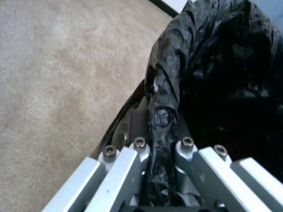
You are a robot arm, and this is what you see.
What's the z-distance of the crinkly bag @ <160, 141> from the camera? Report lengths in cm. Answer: Approx. 9 cm.
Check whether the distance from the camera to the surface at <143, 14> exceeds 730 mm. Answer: Yes.
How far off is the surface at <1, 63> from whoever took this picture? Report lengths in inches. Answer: Approx. 16 in.
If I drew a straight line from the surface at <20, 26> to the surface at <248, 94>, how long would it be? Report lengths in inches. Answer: Approx. 25 in.
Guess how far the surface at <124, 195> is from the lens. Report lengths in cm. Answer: Approx. 7 cm.
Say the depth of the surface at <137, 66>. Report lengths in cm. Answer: Approx. 72 cm.
